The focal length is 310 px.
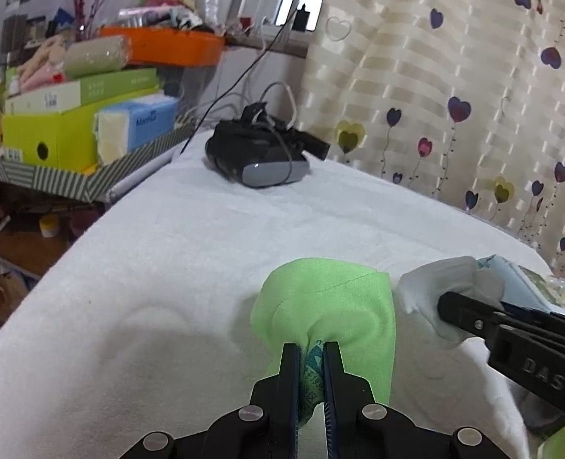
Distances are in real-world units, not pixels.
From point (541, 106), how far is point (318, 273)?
83.7 centimetres

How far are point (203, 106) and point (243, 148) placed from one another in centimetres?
45.5

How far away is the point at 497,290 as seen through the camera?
0.157m

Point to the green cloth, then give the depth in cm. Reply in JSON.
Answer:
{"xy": [332, 303], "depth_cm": 14.1}

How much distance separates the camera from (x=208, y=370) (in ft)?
0.578

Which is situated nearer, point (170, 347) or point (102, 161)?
point (170, 347)

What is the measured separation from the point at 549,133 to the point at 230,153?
0.805 m

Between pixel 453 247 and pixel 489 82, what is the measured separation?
1.544 feet

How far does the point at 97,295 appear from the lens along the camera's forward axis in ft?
0.663

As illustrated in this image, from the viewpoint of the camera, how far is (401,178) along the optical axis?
72.4 centimetres

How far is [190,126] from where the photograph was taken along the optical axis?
54.6cm

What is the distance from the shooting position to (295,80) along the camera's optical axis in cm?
69.9

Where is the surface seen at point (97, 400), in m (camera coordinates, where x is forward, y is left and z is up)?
(0.137, 0.112, -0.094)

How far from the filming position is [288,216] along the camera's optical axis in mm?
361

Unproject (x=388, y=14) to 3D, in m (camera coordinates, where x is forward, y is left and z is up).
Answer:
(0.523, -0.211, 0.477)

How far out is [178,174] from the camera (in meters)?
0.395
